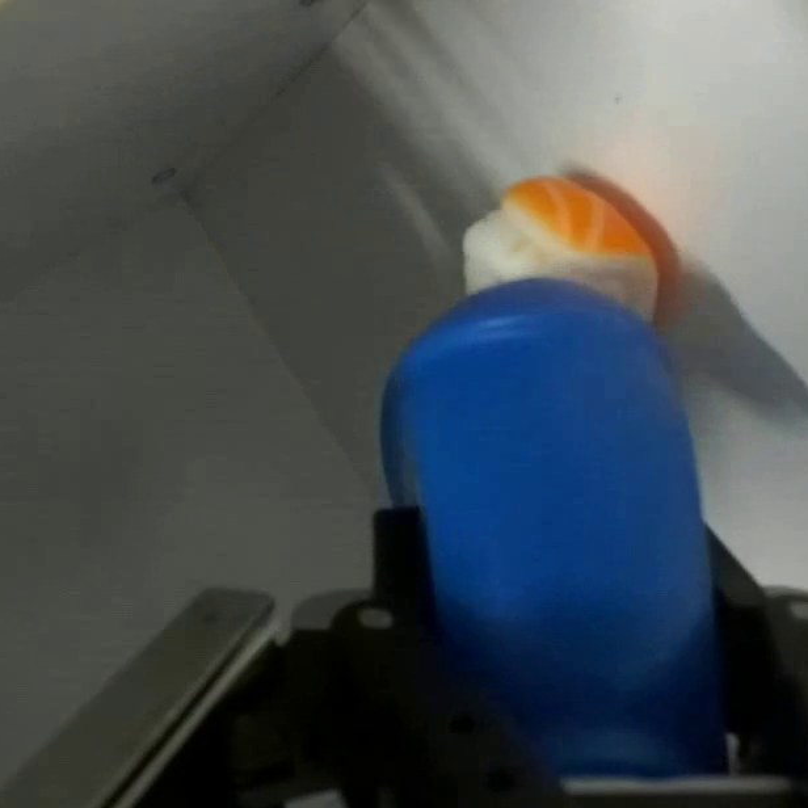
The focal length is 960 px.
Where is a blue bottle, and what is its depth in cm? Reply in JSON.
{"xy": [538, 408], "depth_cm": 13.8}
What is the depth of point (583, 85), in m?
0.18
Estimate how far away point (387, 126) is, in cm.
23.2
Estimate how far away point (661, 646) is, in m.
0.13
